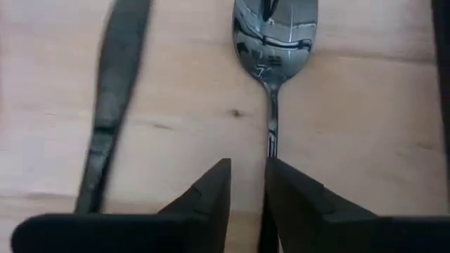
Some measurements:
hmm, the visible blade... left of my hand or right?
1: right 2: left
2
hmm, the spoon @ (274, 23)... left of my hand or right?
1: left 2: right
2
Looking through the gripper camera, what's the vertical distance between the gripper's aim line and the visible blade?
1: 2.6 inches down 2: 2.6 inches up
2
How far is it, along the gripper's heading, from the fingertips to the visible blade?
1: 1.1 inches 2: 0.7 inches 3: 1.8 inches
3
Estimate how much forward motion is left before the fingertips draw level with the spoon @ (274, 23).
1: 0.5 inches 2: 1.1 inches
2
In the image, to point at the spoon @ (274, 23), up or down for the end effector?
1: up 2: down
1
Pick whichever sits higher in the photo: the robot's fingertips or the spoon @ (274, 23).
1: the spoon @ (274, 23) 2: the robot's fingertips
1
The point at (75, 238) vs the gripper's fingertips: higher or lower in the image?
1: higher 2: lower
2
